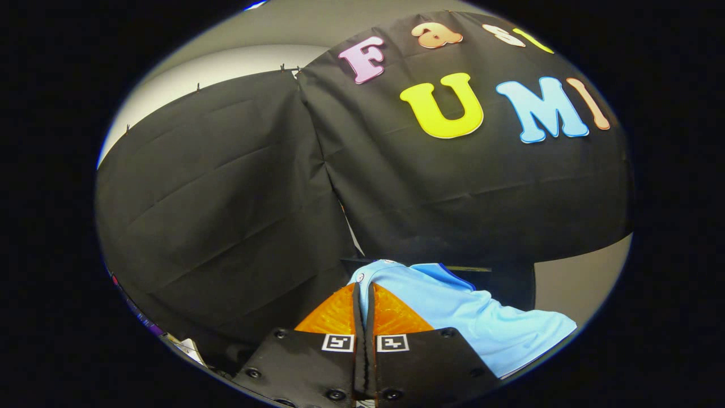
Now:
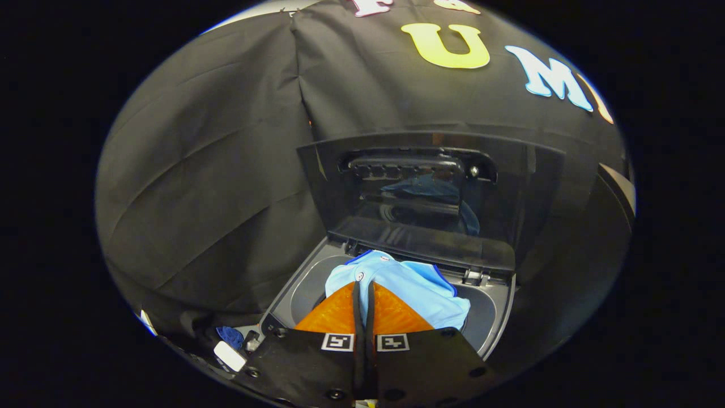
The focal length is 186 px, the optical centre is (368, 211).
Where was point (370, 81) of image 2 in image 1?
[386, 167]
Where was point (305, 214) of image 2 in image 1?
[346, 279]
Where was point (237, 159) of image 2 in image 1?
[287, 240]
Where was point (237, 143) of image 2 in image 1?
[286, 227]
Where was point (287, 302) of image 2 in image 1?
hidden
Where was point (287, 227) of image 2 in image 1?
[332, 290]
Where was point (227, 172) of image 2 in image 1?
[281, 250]
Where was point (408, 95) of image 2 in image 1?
[419, 178]
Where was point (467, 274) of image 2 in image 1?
hidden
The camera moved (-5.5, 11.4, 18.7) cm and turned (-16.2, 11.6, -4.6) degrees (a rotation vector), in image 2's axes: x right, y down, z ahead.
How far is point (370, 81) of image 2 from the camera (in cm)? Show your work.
Same point in image 1: (386, 167)
Lens distortion: too large to triangulate
Depth: about 52.4 cm
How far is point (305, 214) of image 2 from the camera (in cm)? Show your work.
Same point in image 1: (346, 279)
Lens distortion: too large to triangulate
Depth: about 74.5 cm
